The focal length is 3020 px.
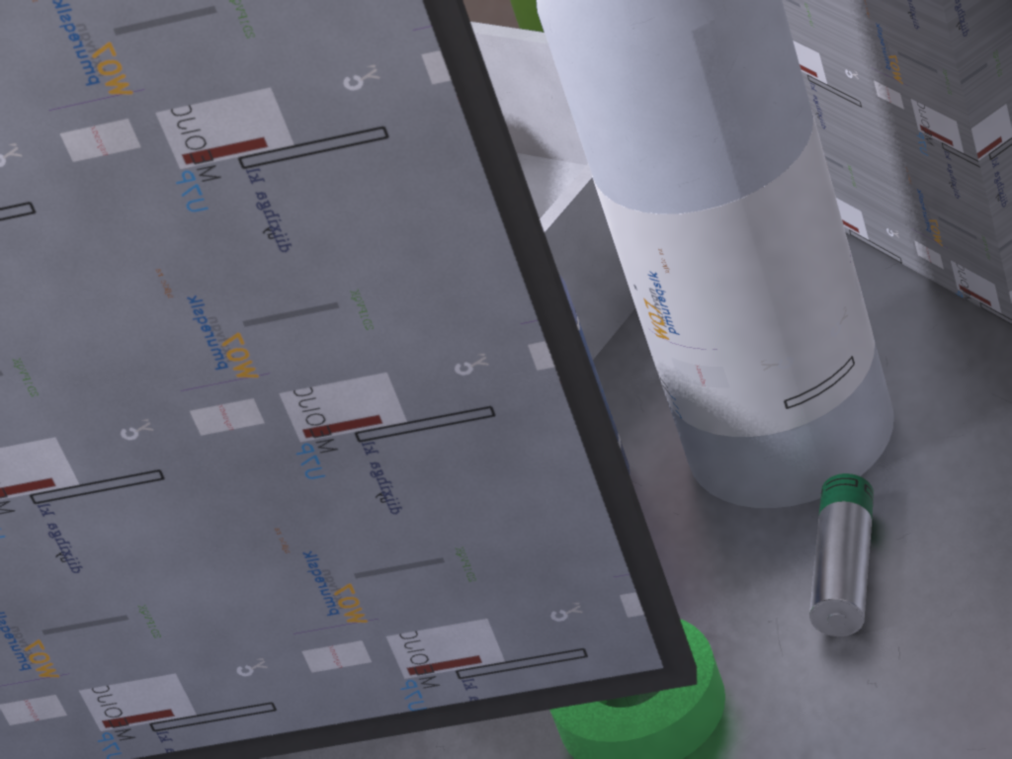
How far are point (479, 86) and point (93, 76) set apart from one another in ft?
0.36

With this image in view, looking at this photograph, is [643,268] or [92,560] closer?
[92,560]

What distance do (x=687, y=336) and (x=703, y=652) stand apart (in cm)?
12.4

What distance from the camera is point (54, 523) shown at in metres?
0.97

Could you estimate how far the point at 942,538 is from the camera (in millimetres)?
1186

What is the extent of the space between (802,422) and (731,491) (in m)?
0.05

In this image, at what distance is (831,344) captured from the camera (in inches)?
46.66

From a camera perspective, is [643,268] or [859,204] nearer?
[643,268]

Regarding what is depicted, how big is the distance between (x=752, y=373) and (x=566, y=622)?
0.715 ft

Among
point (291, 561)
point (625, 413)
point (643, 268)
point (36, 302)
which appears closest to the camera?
point (36, 302)

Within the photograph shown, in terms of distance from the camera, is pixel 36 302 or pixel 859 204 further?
pixel 859 204

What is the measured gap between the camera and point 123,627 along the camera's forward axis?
100.3 centimetres

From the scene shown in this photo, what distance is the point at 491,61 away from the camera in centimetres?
142.6

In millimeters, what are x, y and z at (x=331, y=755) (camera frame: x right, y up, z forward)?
(-69, -148, 1191)

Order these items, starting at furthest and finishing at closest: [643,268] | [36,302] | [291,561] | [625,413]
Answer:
[625,413] > [643,268] > [291,561] > [36,302]

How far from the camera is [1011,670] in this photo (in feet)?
3.69

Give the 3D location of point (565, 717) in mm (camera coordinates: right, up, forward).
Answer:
(23, -128, 1143)

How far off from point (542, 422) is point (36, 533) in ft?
0.56

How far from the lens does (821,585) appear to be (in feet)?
3.79

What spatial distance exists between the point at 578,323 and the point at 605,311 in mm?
115

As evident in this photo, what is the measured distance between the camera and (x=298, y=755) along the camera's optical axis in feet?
3.92

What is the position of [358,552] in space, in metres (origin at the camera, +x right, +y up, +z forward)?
(-0.048, -0.056, 0.976)

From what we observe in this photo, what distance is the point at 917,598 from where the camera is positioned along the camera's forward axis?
1.17 metres
